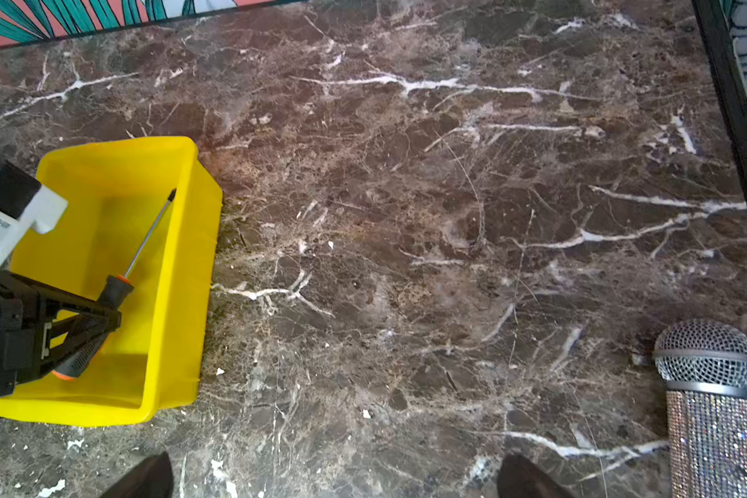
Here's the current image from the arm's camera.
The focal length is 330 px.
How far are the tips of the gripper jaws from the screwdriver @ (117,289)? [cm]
Measured from the fingertips, the screwdriver @ (117,289) is 29.6 cm away.

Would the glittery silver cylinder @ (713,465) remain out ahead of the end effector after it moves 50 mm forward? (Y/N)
Y.

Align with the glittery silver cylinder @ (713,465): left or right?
To grasp the glittery silver cylinder @ (713,465), the jaws have to slide right.

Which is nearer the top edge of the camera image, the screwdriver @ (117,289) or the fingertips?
The screwdriver @ (117,289) is closer to the top edge than the fingertips.

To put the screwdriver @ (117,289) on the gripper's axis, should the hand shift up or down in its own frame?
To aim directly at the screwdriver @ (117,289), the end effector must shift, in its own frame, down.

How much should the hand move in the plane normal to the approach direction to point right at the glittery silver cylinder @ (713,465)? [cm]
The alignment correction needed for the glittery silver cylinder @ (713,465) in the gripper frame is 24.6 cm right and 10.2 cm down.

